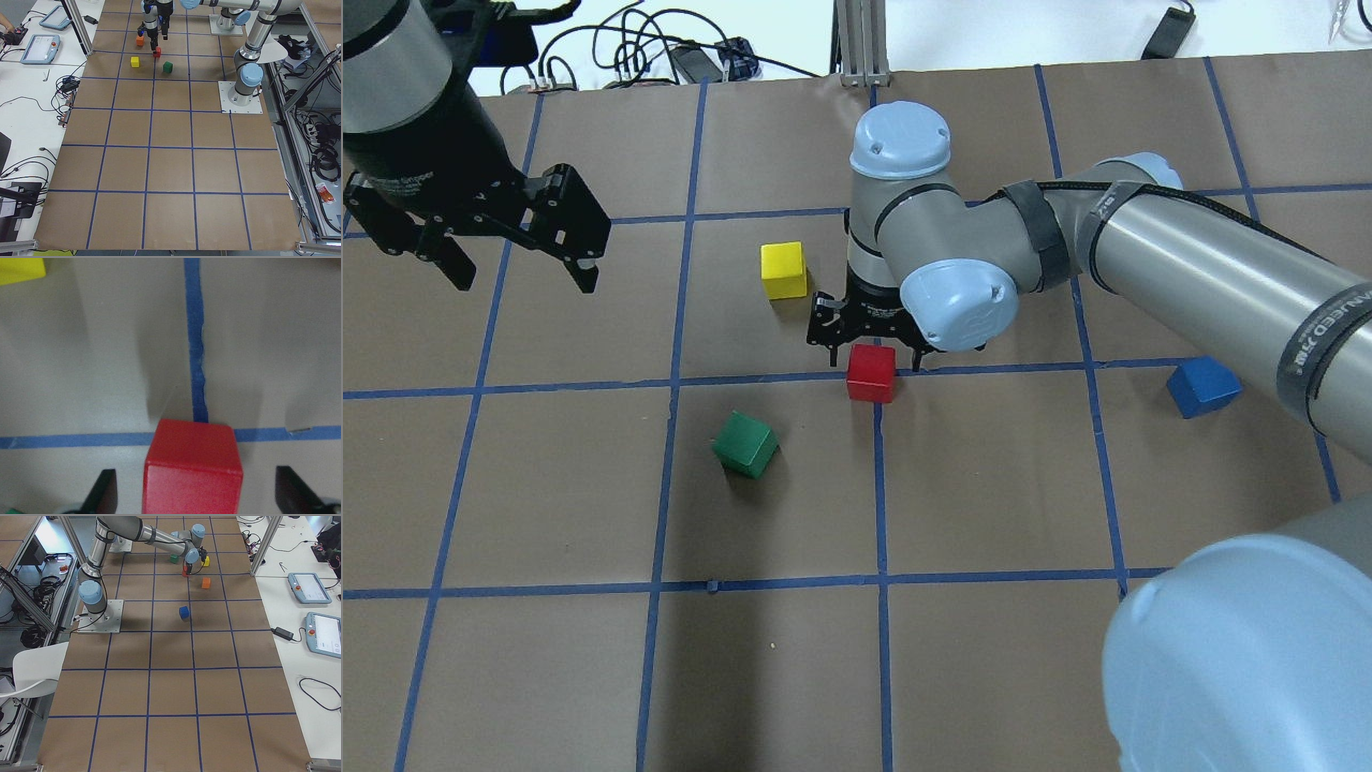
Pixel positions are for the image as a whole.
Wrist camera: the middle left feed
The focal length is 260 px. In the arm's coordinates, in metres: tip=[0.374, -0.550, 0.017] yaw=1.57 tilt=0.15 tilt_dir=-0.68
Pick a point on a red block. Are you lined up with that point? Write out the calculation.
Red block: at (194, 469)
Where the gripper would land: (194, 473)
Gap right in the image ≈ 0.001 m
Gap up in the image ≈ 0.019 m
Image right, in the arm's axes = (cos(yaw), sin(yaw)) = (cos(1.57), sin(1.57)) = (0.001, 1.000)
Image up, in the arm's axes = (-sin(yaw), cos(yaw)) = (-1.000, 0.001)
Move = gap right × image right + gap up × image up = 0.001 × (0.001, 1.000) + 0.019 × (-1.000, 0.001) = (-0.019, 0.001) m
Goal = tip + move = (0.374, -0.550) + (-0.019, 0.001) = (0.355, -0.549) m
Distance to move = √((-0.019)² + 0.001²) = 0.019 m
Lined up (within 0.02 m)? 0.019 < 0.02, so yes
